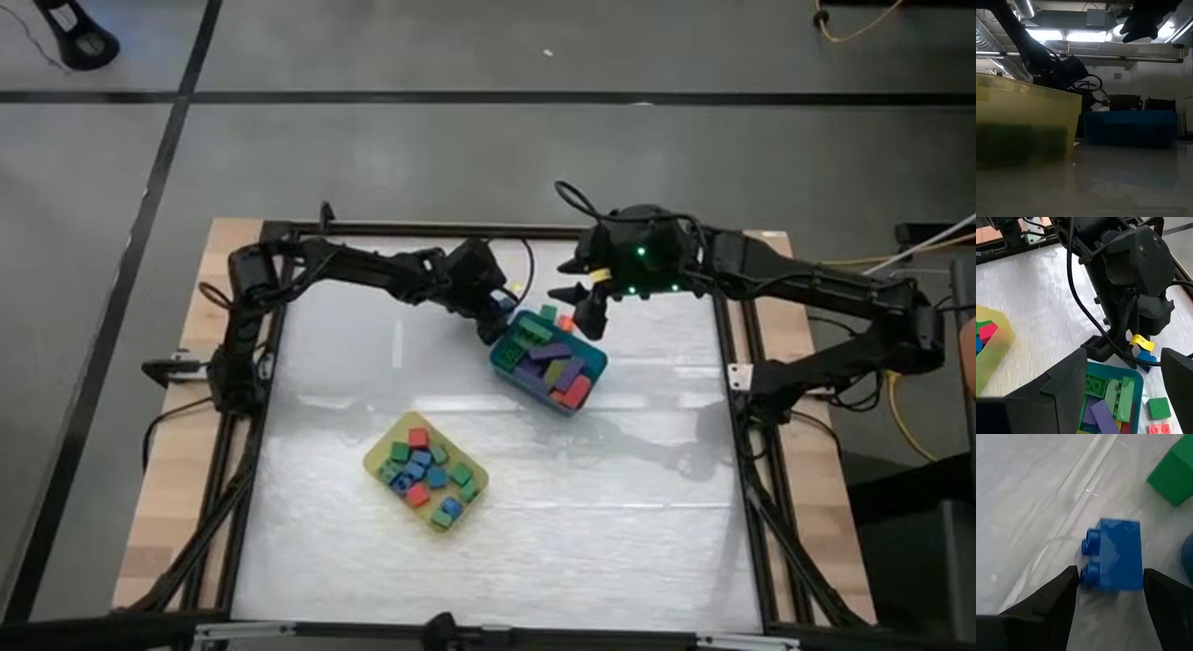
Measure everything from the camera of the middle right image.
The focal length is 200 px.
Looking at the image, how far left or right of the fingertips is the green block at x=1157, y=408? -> Roughly 7.7 cm to the right for the green block at x=1157, y=408.
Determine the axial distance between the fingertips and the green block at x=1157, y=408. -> Looks like 15.1 cm.
